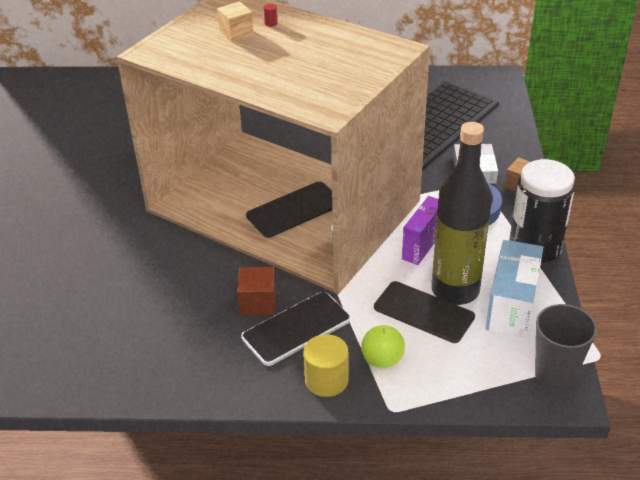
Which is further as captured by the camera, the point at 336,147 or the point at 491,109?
the point at 491,109

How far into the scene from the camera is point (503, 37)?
188.4cm

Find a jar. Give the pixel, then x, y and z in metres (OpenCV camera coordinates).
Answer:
(543, 206), at (0.338, -0.051, 1.391)

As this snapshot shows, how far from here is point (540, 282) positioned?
1.442m

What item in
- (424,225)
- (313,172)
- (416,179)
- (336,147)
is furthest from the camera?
(313,172)

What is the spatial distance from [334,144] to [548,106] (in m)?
1.911

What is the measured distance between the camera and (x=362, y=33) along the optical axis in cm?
143.0

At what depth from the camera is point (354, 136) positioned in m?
1.282

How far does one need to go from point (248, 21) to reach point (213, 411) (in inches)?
23.33

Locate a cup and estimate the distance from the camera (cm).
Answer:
(558, 358), 122.5 cm

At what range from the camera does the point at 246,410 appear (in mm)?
1269

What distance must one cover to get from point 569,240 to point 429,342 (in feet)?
5.489

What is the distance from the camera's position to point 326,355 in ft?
4.126

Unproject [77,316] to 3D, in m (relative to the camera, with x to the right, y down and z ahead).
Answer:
(-0.372, 0.117, 1.411)

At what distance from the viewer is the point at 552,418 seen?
124.7 cm

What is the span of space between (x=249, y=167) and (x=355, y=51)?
36.7cm

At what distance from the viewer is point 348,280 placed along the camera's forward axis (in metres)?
1.447

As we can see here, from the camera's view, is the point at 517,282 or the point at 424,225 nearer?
the point at 517,282

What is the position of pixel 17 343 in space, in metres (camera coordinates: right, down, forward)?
(-0.451, 0.154, 1.372)
